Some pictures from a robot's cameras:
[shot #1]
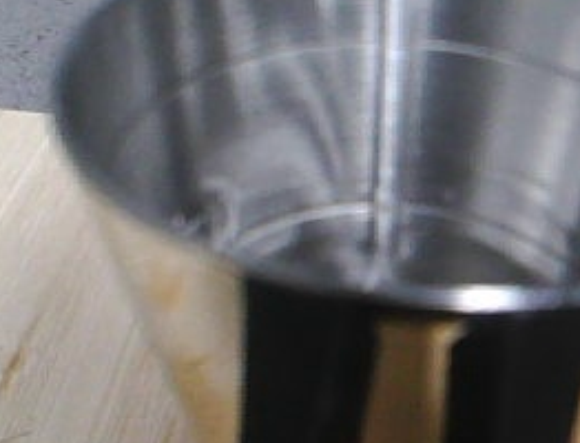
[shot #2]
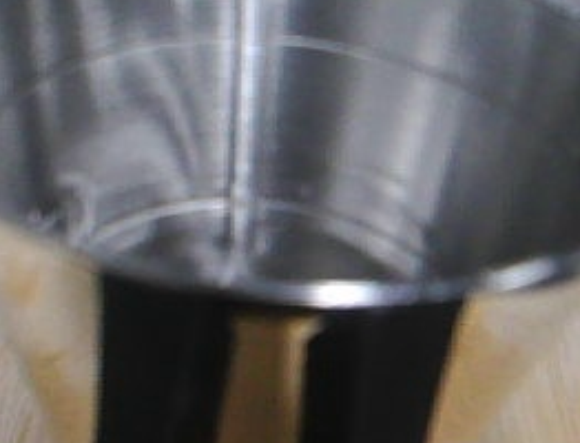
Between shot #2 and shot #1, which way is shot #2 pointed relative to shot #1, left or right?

right

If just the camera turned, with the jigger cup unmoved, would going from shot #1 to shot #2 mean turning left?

no

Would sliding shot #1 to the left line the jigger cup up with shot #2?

yes

